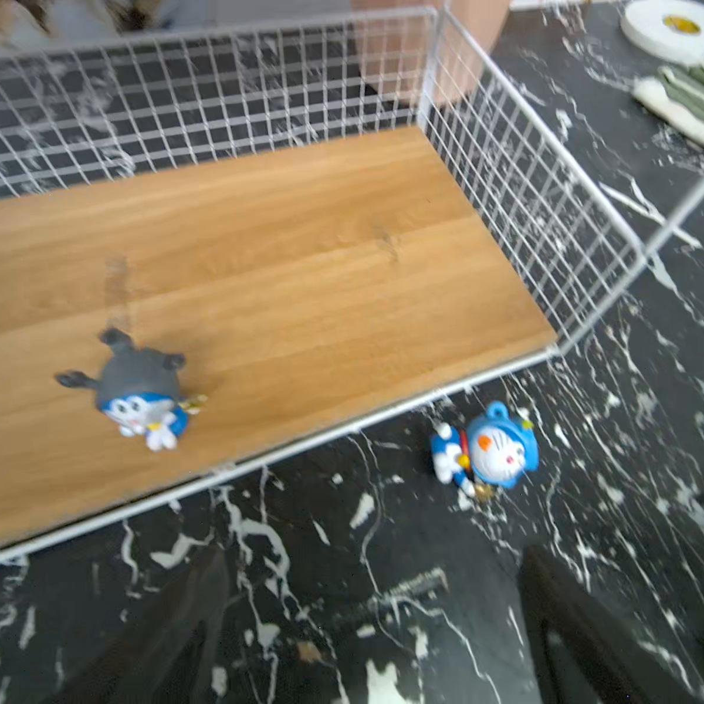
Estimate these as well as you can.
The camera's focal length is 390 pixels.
With respect to the gripper, is the grey-hooded blue-and-white figurine located at (138, 397) located on the left or on the right? Answer in a sentence.
Answer:
For the grey-hooded blue-and-white figurine located at (138, 397), it's left.
What distance along the pointing axis separates the jaws from the bottom board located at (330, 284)? Tell me briefly.
Answer:
About 151 mm.
You're looking through the wrist camera. How would you move to aim straight at the bottom board? Tell me briefly.
Answer:
About 25 mm left and 15 mm up.
What's the approach distance from the fingertips to the teal-hooded blue-and-white toy located at (486, 456)? Tell me briefly.
Answer:
Estimated 65 mm.
Along the tool's pointing axis, how far past the tip is the grey-hooded blue-and-white figurine located at (138, 397)? Tell me briefly.
Answer:
Looks like 58 mm.
